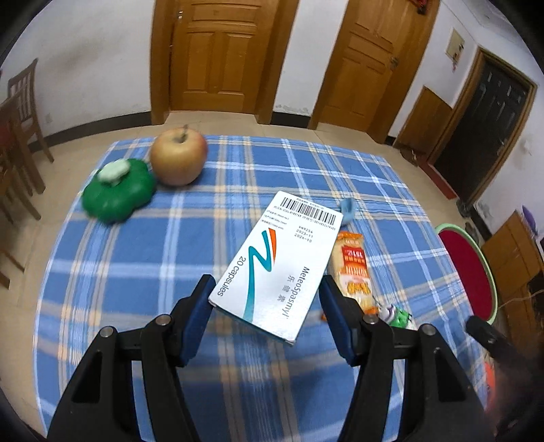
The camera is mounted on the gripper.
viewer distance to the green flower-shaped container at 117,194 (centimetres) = 17.3
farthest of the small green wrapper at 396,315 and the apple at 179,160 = apple
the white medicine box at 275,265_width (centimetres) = 4.8
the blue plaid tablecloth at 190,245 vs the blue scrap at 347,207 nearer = blue plaid tablecloth
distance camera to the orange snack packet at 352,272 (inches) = 6.8
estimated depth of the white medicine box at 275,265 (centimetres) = 11.0
